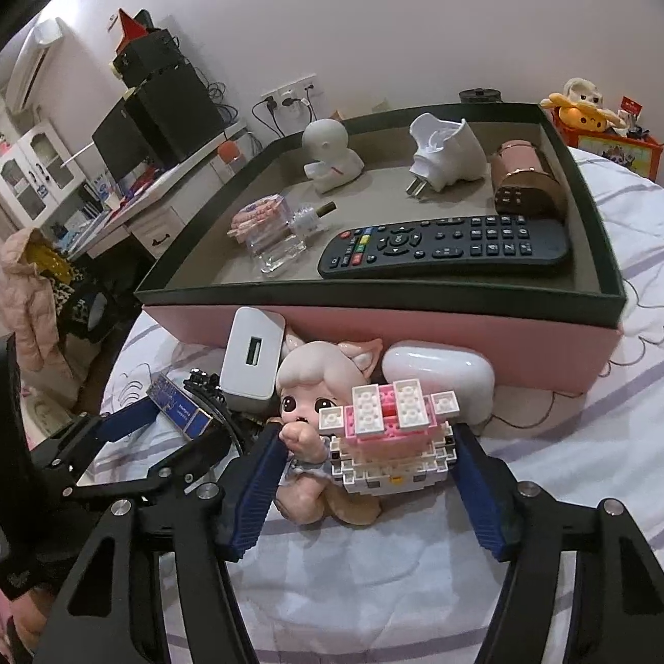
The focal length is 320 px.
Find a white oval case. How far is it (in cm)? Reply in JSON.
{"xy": [437, 373], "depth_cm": 10.4}
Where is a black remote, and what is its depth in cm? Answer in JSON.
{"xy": [447, 244], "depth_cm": 16.3}
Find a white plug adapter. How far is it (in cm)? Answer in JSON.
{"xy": [442, 152], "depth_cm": 18.9}
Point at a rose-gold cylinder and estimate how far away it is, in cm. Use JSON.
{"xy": [525, 180], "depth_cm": 14.3}
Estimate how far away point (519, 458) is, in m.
0.11
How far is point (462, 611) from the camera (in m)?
0.08
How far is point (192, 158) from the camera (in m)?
0.81
